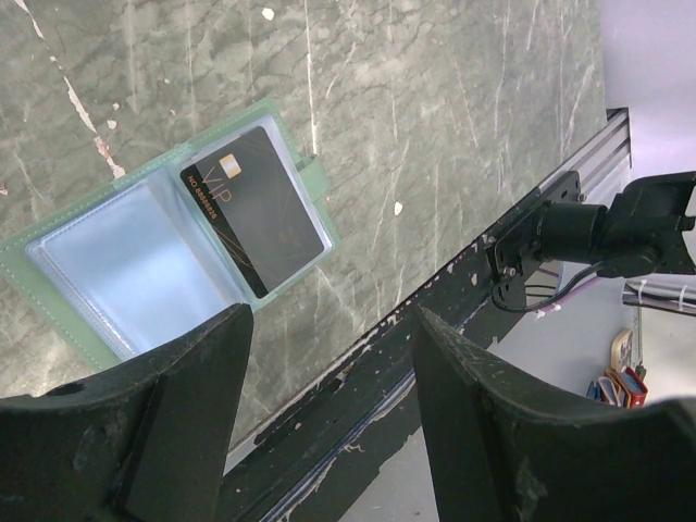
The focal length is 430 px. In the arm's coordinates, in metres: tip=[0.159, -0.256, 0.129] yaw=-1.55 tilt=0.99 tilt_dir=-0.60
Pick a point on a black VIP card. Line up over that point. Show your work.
Black VIP card: at (245, 195)
Spot straight below the gripper: (214, 279)
Error right in the picture ≈ 0.018 m
Error up in the picture ≈ 0.047 m
Picture right, in the arm's axes = (cos(yaw), sin(yaw)) = (cos(-1.55), sin(-1.55)) = (0.021, -1.000)
Picture up, in the arm's axes = (-sin(yaw), cos(yaw)) = (1.000, 0.021)
Move = error right × picture right + error up × picture up = 0.018 × (0.021, -1.000) + 0.047 × (1.000, 0.021) = (0.047, -0.017) m
New position = tip + move = (0.159, -0.256) + (0.047, -0.017) = (0.206, -0.273) m
Distance to move = √(0.047² + (-0.017)²) = 0.050 m
Already lined up (within 0.02 m)? 0.050 ≥ 0.02, so no
